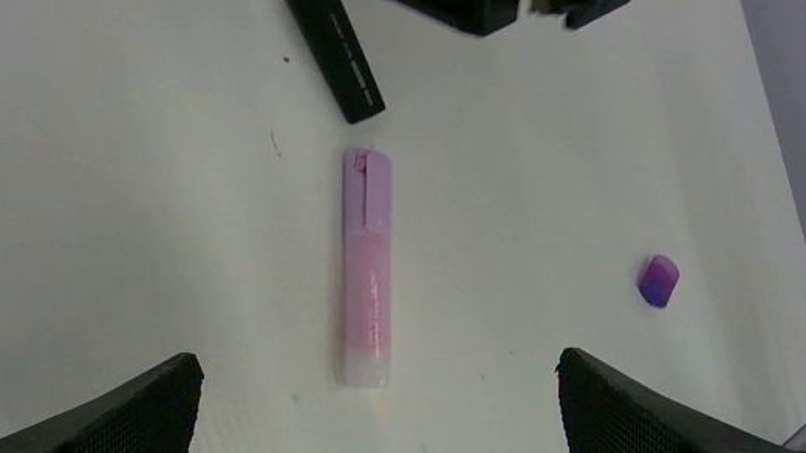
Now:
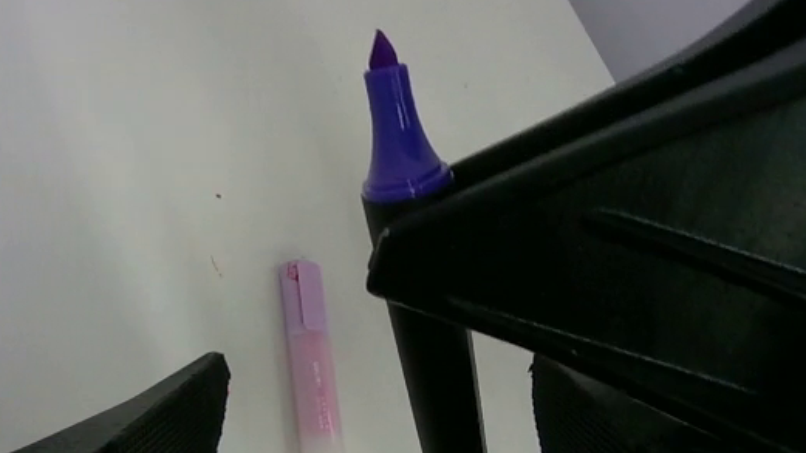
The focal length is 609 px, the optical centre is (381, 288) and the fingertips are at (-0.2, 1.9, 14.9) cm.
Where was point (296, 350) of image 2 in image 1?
[352, 254]
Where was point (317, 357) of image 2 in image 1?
[374, 265]
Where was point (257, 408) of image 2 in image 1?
[304, 311]
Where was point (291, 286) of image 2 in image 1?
[356, 180]
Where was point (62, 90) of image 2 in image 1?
out of view
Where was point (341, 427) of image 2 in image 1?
[390, 345]
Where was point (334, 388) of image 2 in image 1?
[389, 301]
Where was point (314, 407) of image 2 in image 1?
[365, 319]
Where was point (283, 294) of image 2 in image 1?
[346, 188]
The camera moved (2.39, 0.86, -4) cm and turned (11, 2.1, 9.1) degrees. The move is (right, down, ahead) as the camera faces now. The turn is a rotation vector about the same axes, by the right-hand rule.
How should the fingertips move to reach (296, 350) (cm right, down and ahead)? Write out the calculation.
Same point in image 1: (352, 254)
Lens distortion: small
Corrected for the turn = (352, 254) rotated by (-11, -2.1, -9.1) degrees = (334, 378)
Shift in x = 334 - 296 = 38 px
Pixels from centre = 334 - 381 = -47 px
Depth = (focal length * move right - pixels from centre * move ahead) / shift = (609 * 2.39 - (-47) * (-4)) / 38 = (1455.51 - 188) / 38 = 1267.51 / 38 = 33.4 cm
Right of the camera = (x - centre x) * depth / focal length = (296 - 381) * 33.4 / 609 = -4.7 cm
Down from the camera = (y - centre y) * depth / focal length = (350 - 288) * 33.4 / 609 = 3.4 cm
From the fingertips = (right, down, depth) - fingertips = (-4.7, 3.4, 33.4) - (-0.2, 1.9, 14.9) = (-4.5, 1.5, 18.5) cm
Would closing now pinch that exact spot? no
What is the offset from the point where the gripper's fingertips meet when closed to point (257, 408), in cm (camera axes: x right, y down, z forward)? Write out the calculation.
Same point in image 1: (304, 311)
Lens distortion: small
Corrected for the turn = (304, 311) rotated by (-11, -2.1, -9.1) degrees = (293, 445)
Shift in y = 445 - 408 = 37 px
Pixels from centre = 445 - 288 = 157 px
Depth = (focal length * move down - pixels from centre * move ahead) / shift = (609 * 0.86 - 157 * (-4)) / 37 = (523.74 - (-628)) / 37 = 1151.74 / 37 = 31.1 cm
Right of the camera = (x - centre x) * depth / focal length = (257 - 381) * 31.1 / 609 = -6.3 cm
Down from the camera = (y - centre y) * depth / focal length = (408 - 288) * 31.1 / 609 = 6.1 cm
From the fingertips = (right, down, depth) - fingertips = (-6.3, 6.1, 31.1) - (-0.2, 1.9, 14.9) = (-6.1, 4.2, 16.2) cm
Would closing now pinch that exact spot? no
